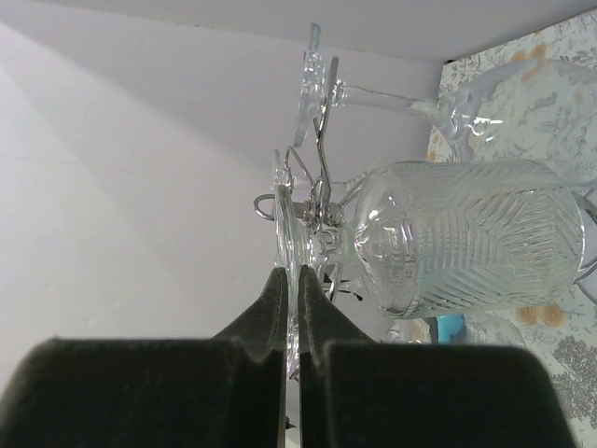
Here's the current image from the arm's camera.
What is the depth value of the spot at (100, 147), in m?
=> 0.750 meters
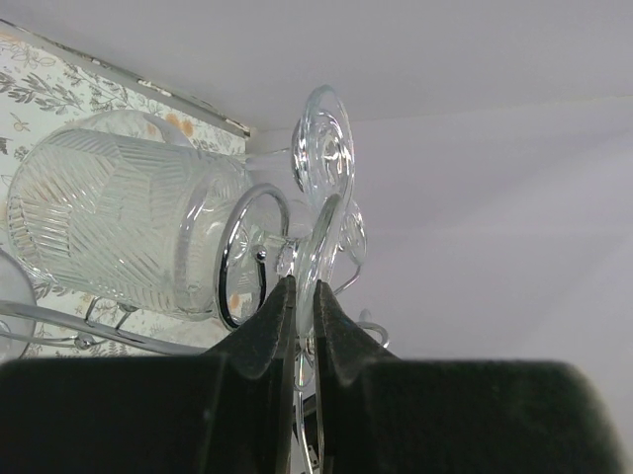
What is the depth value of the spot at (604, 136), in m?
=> 0.691 meters
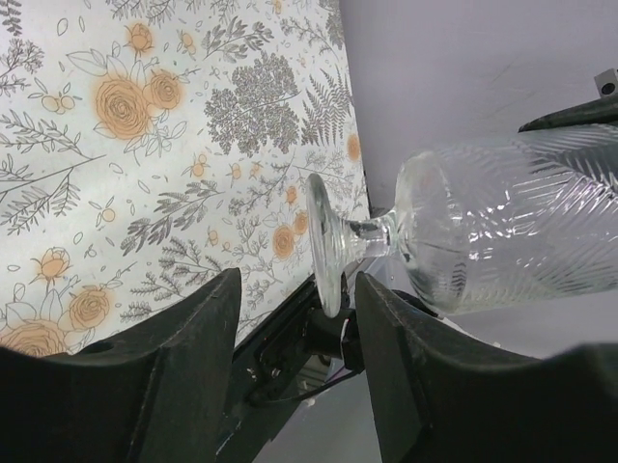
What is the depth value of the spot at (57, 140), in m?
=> 0.233 meters
